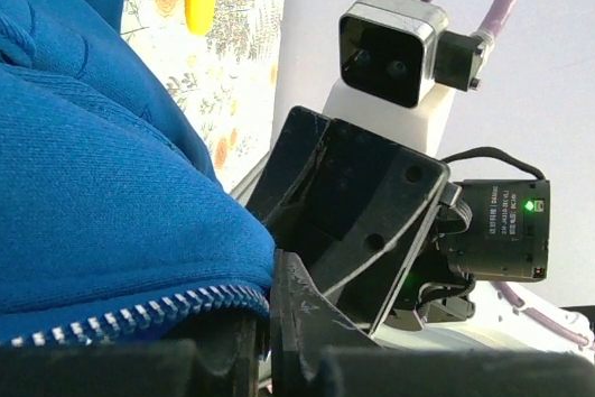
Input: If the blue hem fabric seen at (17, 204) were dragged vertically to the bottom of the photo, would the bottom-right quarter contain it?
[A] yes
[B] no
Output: B
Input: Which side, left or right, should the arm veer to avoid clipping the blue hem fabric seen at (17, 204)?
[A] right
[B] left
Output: A
